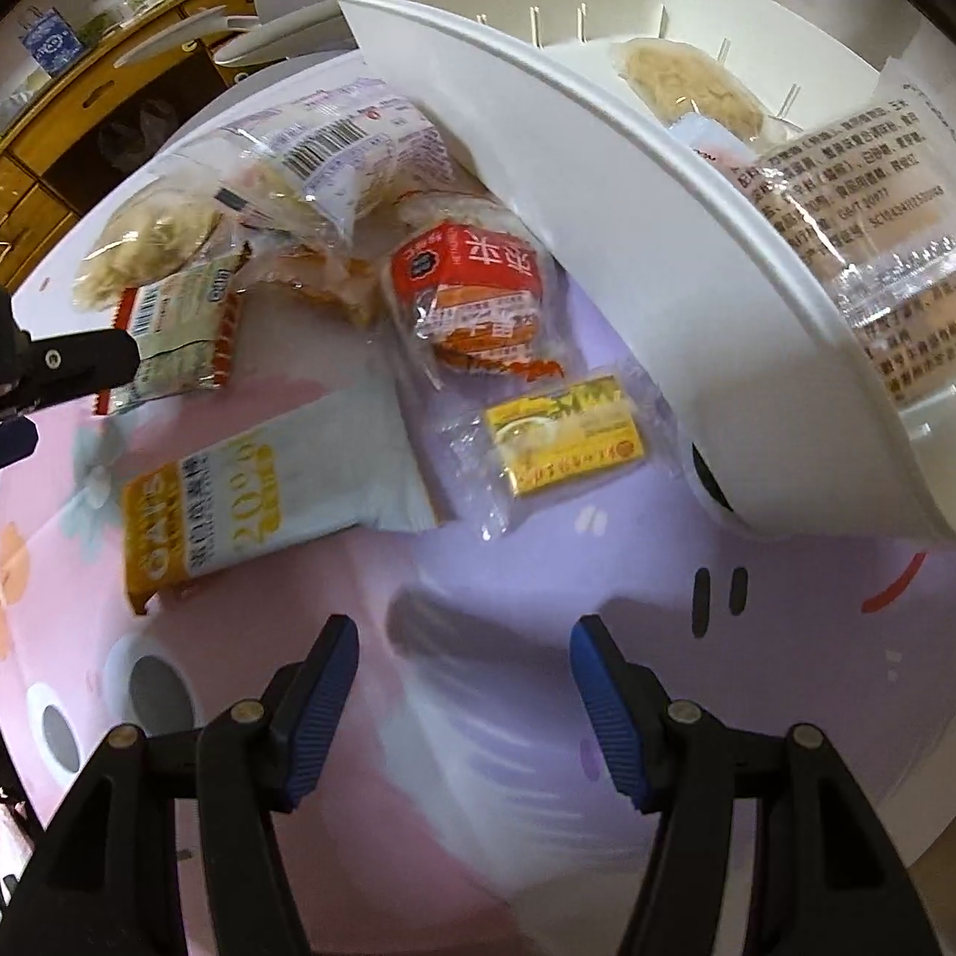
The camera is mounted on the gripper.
### check: width of the small yellow packet near <566, 434> < 2 inches?
Yes.

### Measure the straight-line distance from the small yellow packet near <566, 434> to the white bin near <610, 221>. Answer in a sentence.
A straight line from the small yellow packet near <566, 434> to the white bin near <610, 221> would be 2.4 inches long.

### What's the distance to the small yellow packet near <566, 434> from the camera position? Answer in a sentence.
The distance between the lens and the small yellow packet near <566, 434> is 4.9 inches.

### Distance of the red-labelled cake near <471, 287> from the lens? Answer in a sentence.
The distance between the camera and the red-labelled cake near <471, 287> comes out to 4.7 inches.

